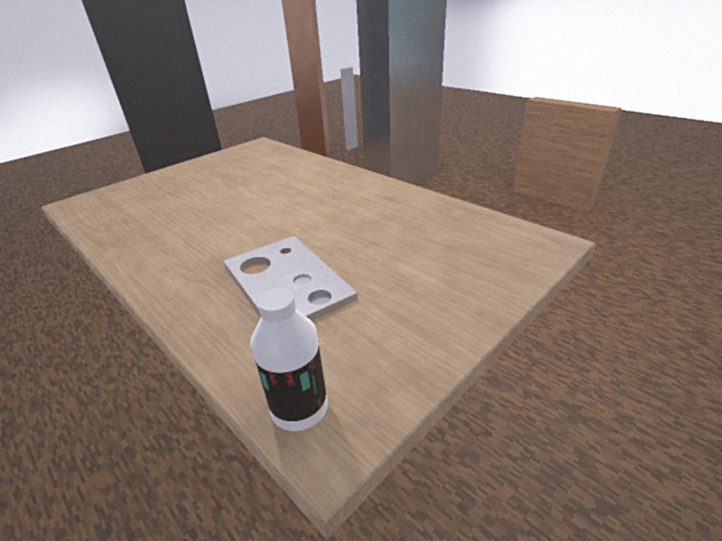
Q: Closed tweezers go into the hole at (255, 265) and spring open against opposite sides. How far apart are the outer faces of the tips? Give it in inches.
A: 2
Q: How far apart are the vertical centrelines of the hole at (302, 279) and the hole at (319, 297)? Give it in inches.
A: 2
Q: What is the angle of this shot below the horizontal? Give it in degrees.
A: 35
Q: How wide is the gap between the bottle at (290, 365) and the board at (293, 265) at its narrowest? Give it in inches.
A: 3
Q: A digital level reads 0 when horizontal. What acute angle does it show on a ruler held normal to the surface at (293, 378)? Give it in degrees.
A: 0
